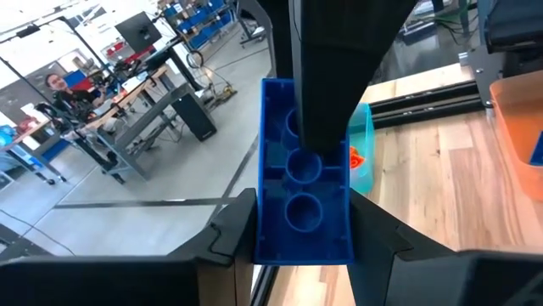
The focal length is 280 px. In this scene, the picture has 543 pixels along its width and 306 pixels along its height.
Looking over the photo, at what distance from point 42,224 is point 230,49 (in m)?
4.396

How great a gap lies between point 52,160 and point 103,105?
236.5 cm

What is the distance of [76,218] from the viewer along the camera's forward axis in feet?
11.224

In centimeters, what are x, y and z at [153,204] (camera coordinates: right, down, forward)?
(-123.3, 50.1, 281.0)

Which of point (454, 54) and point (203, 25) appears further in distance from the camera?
point (203, 25)

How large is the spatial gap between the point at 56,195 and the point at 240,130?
10.497 feet

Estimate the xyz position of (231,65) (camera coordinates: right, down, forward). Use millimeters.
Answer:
(-807, -1734, 5270)

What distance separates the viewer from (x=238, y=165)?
2642 mm

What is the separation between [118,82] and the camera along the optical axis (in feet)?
11.617

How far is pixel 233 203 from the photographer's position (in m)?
0.090

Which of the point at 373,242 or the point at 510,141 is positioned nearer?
the point at 373,242

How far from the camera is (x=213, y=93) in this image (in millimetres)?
4357

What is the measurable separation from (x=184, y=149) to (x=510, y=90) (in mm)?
3512

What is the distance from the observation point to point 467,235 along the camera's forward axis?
33.1cm

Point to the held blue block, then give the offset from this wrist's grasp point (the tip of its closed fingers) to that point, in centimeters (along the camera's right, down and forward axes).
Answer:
[305, 173], offset (0.1, -1.3, -1.2)

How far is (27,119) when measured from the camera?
13.343 ft

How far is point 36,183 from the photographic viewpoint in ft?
15.935

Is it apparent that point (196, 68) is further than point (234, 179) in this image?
Yes
